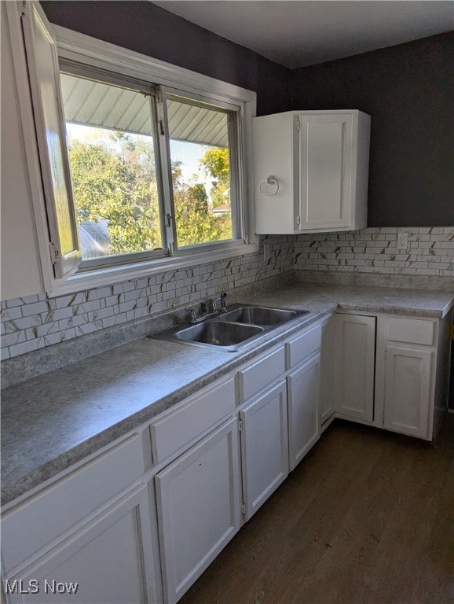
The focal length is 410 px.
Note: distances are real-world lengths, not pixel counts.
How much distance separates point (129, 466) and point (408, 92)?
2.78m

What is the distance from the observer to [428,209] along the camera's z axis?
2756 mm

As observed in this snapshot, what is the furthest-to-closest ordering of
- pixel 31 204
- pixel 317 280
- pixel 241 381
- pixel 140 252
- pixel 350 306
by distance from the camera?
pixel 317 280
pixel 350 306
pixel 140 252
pixel 241 381
pixel 31 204

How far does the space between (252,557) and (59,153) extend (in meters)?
1.77

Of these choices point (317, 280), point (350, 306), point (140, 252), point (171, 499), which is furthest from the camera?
point (317, 280)

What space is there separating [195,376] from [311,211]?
157cm

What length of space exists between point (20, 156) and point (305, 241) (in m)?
2.49

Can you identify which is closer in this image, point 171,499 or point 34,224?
point 34,224

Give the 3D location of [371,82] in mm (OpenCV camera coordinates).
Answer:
(984, -1490, 2801)

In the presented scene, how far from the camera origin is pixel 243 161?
267cm

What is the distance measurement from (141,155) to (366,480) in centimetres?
208

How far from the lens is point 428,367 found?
2.38 metres

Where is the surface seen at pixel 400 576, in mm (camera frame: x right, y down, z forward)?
(705, 1112, 1672)

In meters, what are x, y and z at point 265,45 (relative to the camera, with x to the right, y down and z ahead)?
(0.24, -1.59, 2.56)

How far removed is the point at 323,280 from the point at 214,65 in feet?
5.50

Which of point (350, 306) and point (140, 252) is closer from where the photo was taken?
point (140, 252)

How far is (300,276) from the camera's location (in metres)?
3.32

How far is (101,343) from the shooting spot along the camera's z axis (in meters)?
1.81

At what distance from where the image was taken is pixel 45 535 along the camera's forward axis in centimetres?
104

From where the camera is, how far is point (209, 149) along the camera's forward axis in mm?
2488

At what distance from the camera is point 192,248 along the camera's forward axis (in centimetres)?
235

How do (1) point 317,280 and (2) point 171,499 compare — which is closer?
(2) point 171,499

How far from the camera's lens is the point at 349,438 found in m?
2.66
